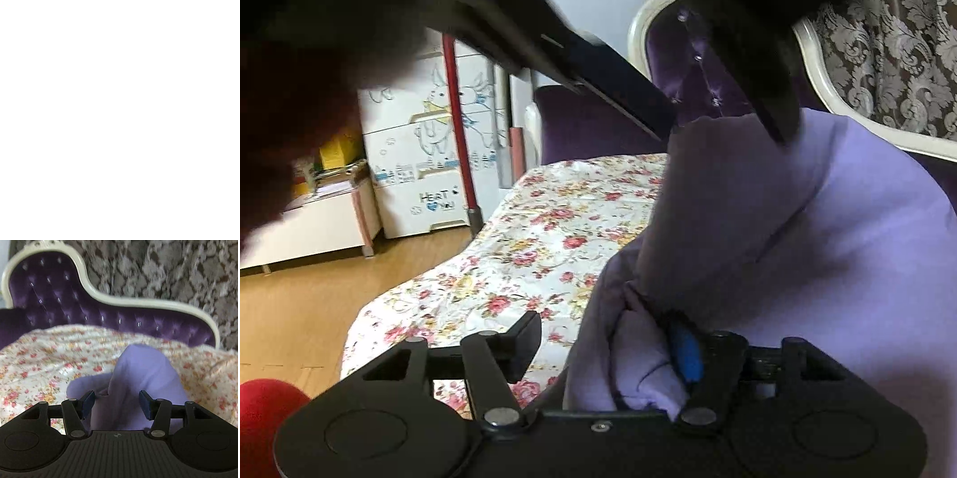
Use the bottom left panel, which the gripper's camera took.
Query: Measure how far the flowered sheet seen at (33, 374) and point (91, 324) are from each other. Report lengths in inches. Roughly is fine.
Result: About 17 inches, straight-line.
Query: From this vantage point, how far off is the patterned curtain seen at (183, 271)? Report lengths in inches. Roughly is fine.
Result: About 19 inches.
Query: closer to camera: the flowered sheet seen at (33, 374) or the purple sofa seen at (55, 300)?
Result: The flowered sheet is nearer the lens.
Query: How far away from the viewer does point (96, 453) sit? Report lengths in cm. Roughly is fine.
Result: 5 centimeters from the camera.
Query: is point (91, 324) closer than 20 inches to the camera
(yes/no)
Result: no
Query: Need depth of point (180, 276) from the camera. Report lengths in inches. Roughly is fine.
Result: The camera is 20 inches from point (180, 276).
